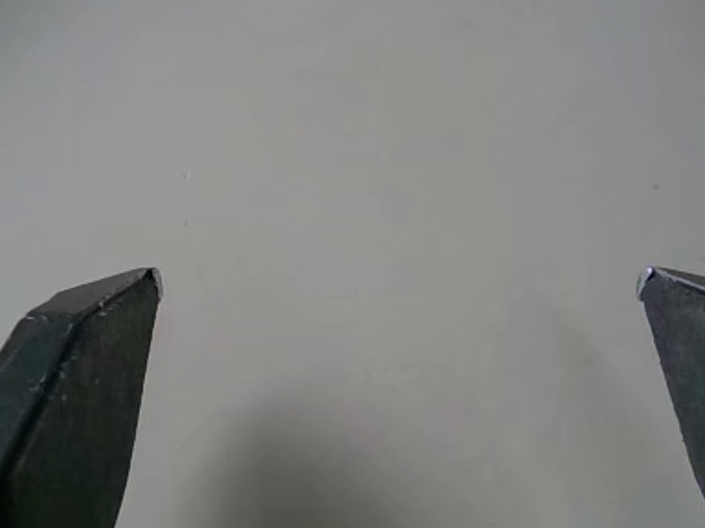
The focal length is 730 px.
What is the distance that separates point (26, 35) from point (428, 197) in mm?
110

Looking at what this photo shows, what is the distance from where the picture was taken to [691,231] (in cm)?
14.8

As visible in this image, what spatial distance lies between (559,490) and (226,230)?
76 millimetres

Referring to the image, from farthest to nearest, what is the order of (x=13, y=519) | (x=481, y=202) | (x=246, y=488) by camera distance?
(x=481, y=202), (x=246, y=488), (x=13, y=519)

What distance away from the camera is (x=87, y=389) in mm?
74

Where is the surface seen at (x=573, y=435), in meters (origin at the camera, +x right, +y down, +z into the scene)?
(0.036, 0.028, 0.118)

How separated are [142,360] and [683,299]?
0.233 ft

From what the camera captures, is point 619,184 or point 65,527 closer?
point 65,527

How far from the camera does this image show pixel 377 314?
5.20 inches

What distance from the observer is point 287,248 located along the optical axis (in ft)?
0.460

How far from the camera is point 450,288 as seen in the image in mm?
137

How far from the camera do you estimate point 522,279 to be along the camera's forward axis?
0.454ft

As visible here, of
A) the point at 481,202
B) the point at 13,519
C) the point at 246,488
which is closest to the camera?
the point at 13,519

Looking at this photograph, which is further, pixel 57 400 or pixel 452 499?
pixel 452 499

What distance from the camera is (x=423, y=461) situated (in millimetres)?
115

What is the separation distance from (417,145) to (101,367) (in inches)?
3.92

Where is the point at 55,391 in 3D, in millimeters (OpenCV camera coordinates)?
(-28, 12, 67)

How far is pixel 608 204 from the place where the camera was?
0.499 feet

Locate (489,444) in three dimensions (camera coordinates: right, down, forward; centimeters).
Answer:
(2.2, 2.9, 11.7)

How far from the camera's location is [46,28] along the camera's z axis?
0.180m

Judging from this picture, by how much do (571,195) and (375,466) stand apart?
0.074 m

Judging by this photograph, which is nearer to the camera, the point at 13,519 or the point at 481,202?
the point at 13,519

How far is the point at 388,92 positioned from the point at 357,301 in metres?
0.062
